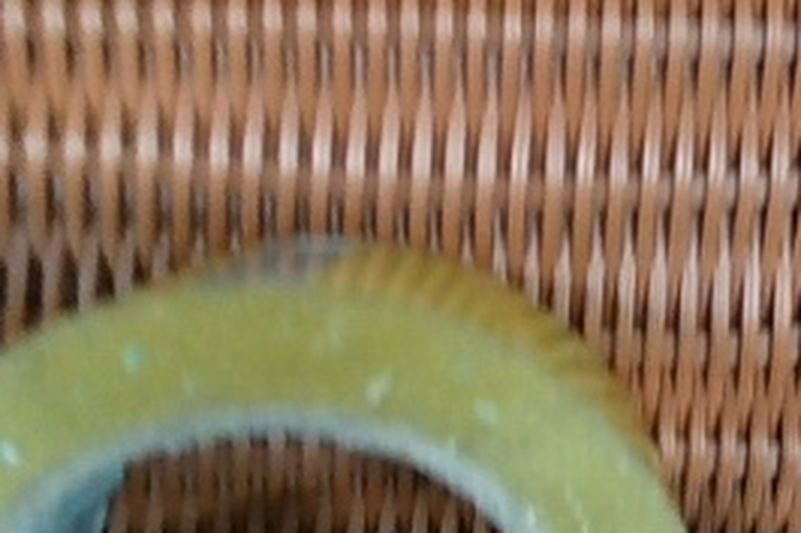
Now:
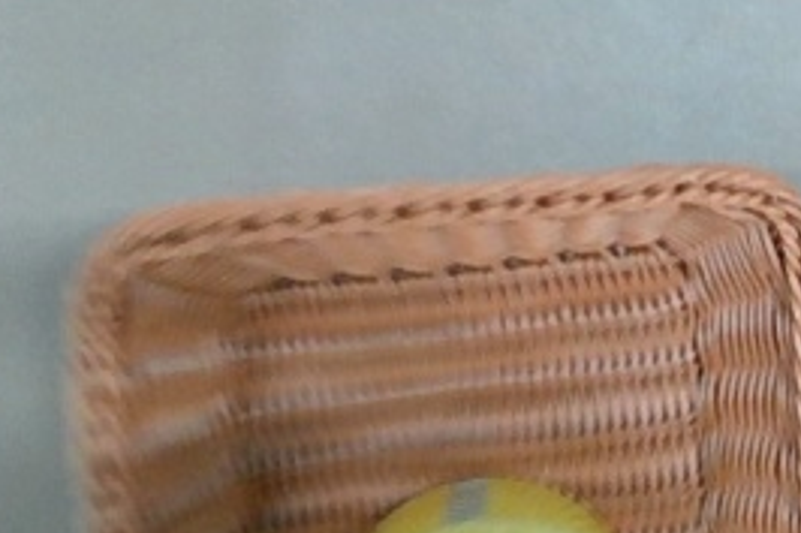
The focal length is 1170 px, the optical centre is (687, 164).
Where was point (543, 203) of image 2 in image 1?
out of view
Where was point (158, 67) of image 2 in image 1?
out of view
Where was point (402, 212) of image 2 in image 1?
out of view
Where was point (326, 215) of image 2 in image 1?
out of view
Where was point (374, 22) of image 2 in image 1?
out of view
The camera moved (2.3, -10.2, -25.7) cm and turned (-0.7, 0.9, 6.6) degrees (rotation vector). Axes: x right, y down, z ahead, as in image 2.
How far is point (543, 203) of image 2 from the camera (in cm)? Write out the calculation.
Match in image 1: out of view, so can't triangulate
Depth by eye ≈ 38.7 cm
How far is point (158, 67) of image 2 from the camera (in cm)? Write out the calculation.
Match in image 1: out of view, so can't triangulate
Depth by eye ≈ 41.8 cm
